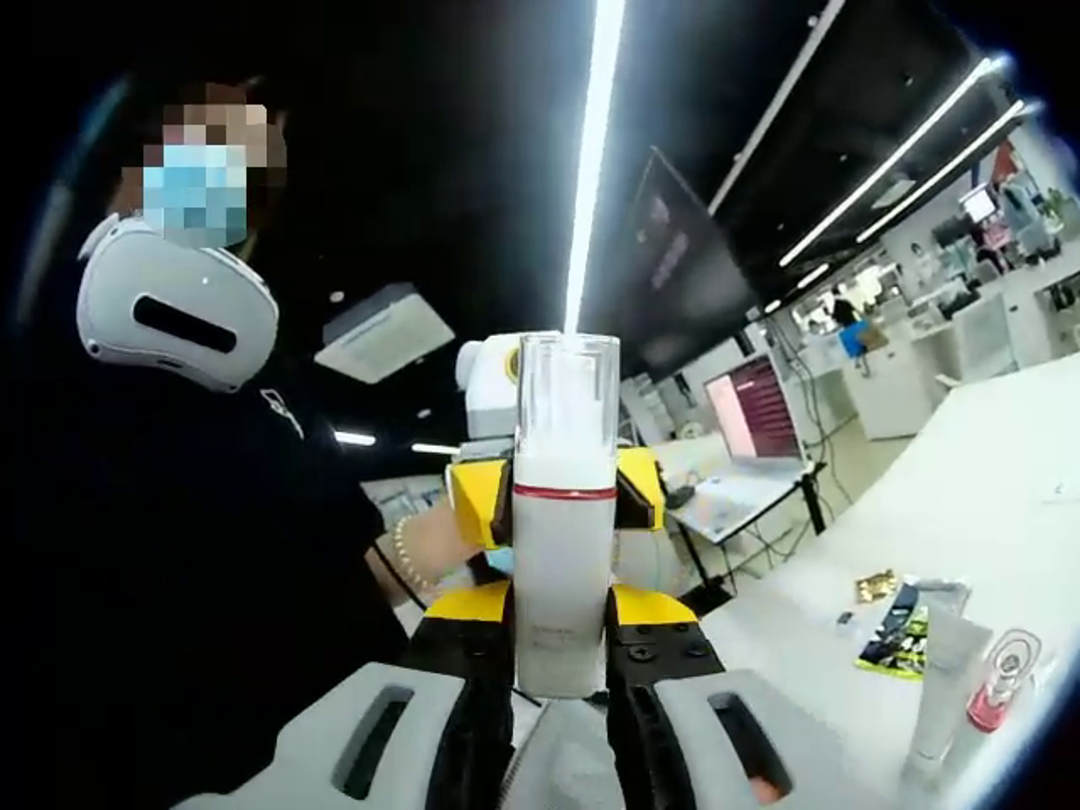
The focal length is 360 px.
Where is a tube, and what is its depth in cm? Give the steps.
Pixel: (567, 392)
Edges: (513, 514), (613, 516)
Size in pixels = √((613 - 513)² + (516 - 514)²) = 100 px
True size ≈ 2.8 cm
Depth = focal length × true size / size in pixels = 360 × 2.8 / 100 = 10.1 cm
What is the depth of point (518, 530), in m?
0.10
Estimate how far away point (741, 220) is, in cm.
340.6
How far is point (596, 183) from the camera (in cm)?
186.0
